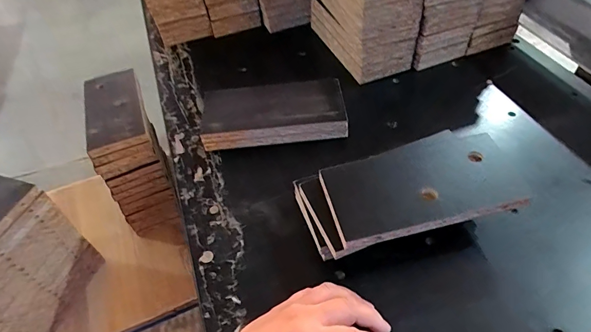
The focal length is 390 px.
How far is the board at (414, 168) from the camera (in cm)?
39.7
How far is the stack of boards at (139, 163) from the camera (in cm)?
68.5
